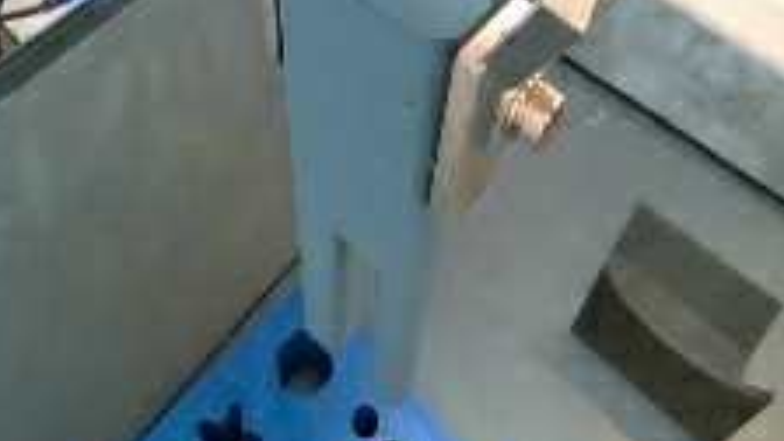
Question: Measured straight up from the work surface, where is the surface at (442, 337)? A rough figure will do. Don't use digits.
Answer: Zero inches.

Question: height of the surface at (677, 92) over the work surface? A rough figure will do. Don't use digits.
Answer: One inch.

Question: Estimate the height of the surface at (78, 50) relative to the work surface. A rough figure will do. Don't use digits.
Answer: Six inches.

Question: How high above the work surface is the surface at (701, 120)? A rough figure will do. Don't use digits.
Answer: One inch.

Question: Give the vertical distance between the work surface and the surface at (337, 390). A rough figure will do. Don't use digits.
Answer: Two inches.

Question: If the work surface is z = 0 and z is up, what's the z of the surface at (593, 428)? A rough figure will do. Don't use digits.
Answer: Zero inches.

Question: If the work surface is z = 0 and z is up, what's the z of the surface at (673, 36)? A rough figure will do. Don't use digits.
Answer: Two inches.

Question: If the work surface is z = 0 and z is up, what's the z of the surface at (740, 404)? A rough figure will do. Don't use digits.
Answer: Two inches.

